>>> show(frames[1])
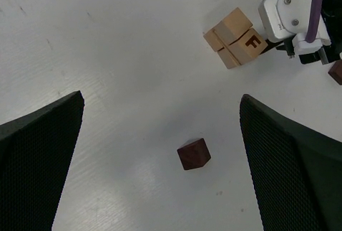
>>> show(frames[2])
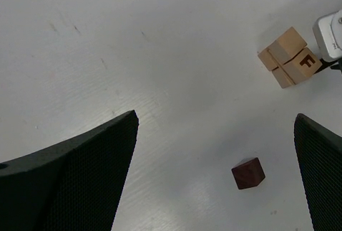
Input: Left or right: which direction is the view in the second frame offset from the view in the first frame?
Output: Left
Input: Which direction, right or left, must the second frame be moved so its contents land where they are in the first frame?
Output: Left
